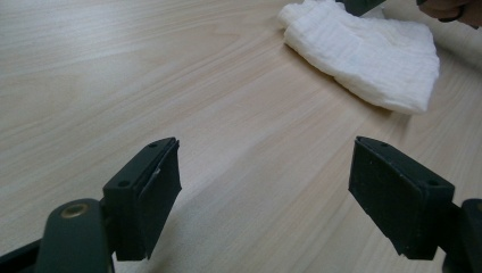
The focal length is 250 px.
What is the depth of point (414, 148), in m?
0.200
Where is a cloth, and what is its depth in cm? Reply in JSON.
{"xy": [375, 52], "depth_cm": 23.4}
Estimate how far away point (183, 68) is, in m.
0.184
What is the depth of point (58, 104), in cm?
14.3
